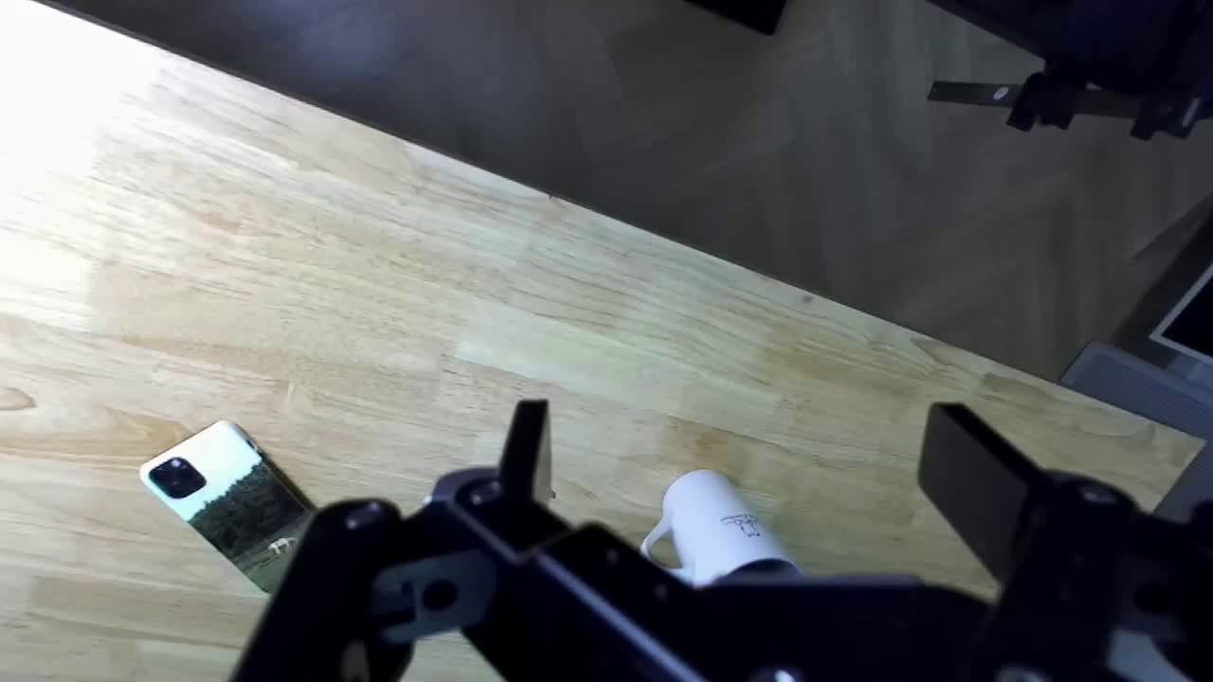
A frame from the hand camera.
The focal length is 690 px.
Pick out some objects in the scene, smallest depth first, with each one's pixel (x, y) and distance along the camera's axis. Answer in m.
1. black object: [1149, 62]; 0.496 m
2. smartphone: [217, 480]; 0.509 m
3. white mug: [715, 535]; 0.538 m

